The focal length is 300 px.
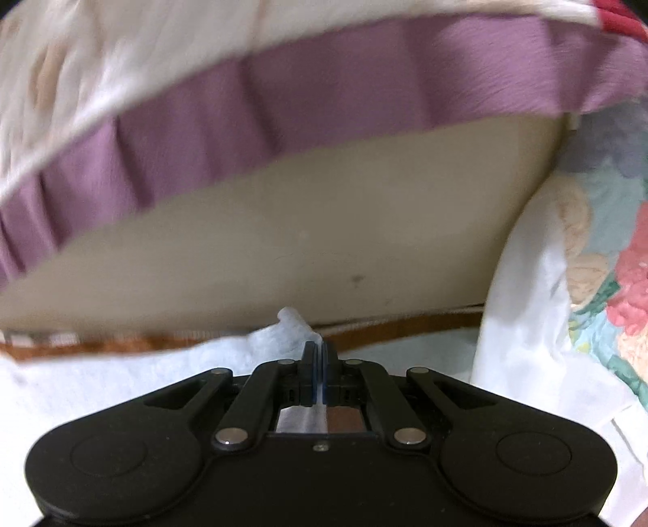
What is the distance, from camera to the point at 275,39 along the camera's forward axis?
0.069 metres

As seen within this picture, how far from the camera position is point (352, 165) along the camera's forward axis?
11.1 centimetres

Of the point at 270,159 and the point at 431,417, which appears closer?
the point at 431,417

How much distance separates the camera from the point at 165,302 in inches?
6.10

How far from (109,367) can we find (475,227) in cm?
22.4

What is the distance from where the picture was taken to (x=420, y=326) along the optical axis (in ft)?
0.581

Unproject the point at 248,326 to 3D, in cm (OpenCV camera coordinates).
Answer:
(-4.3, 2.7, 17.8)

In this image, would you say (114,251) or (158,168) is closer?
(158,168)

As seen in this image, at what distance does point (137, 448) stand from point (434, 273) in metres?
0.160

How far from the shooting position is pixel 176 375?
0.149 metres

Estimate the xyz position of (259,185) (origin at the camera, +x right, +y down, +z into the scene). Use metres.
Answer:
(-0.024, -0.038, 0.114)

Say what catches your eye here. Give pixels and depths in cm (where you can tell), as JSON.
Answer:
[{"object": "flowered cloth", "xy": [607, 243]}, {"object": "beige panel", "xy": [304, 227], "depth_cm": 13.2}, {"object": "purple frill", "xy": [284, 106], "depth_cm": 8.8}]

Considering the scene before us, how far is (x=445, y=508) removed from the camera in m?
0.037

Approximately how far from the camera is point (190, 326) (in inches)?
6.80

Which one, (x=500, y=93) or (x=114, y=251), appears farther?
(x=114, y=251)

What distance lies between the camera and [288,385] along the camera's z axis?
0.304 ft

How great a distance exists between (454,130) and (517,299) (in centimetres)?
9.5

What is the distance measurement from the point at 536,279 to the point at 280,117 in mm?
146
